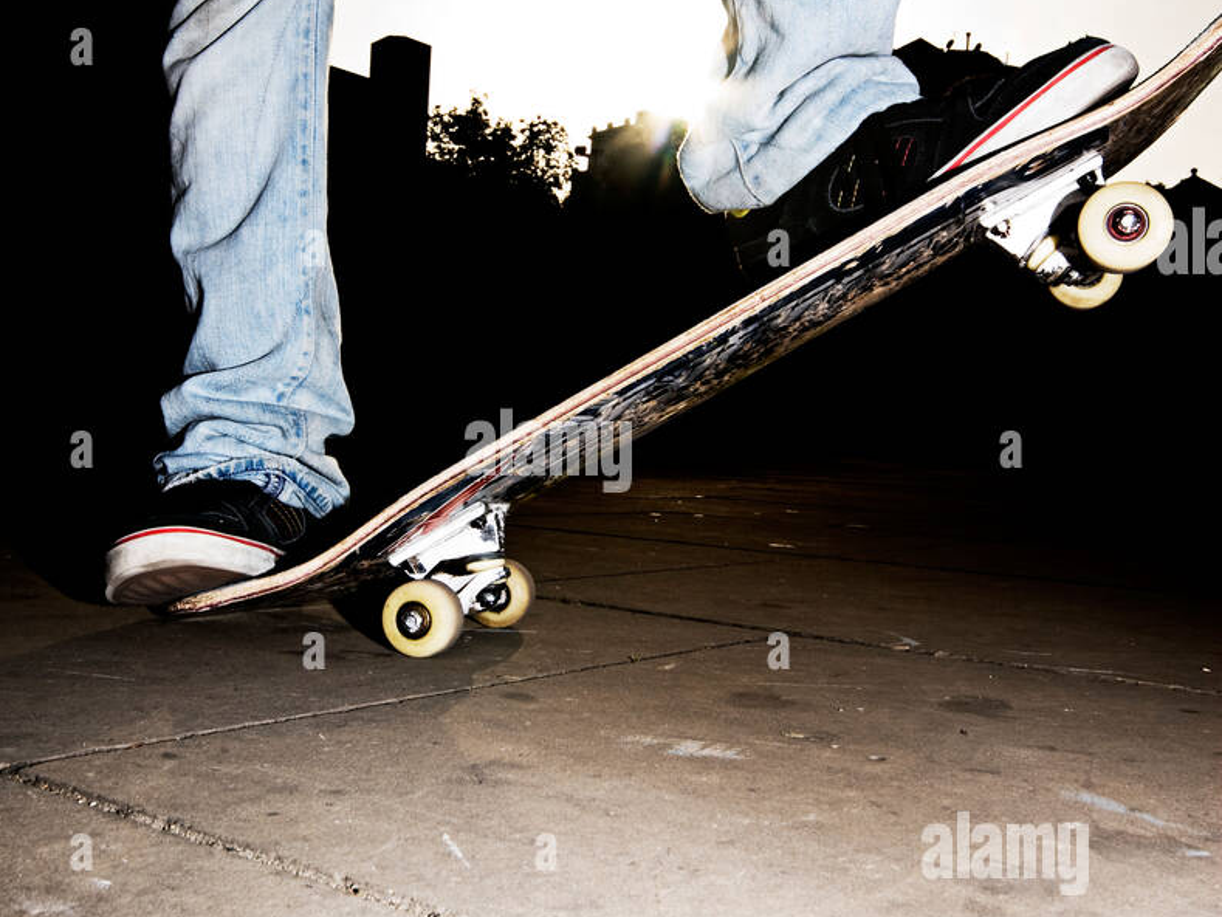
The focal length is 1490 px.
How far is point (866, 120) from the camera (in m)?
0.899
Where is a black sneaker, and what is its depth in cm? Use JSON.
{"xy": [928, 141], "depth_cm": 87.3}
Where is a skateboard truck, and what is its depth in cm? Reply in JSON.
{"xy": [1098, 230], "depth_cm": 90.7}
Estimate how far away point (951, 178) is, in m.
0.862
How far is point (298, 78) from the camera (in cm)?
98.9
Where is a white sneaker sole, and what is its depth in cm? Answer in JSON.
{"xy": [1055, 103], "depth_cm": 86.5}
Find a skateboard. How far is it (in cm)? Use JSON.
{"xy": [734, 343], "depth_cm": 94.5}
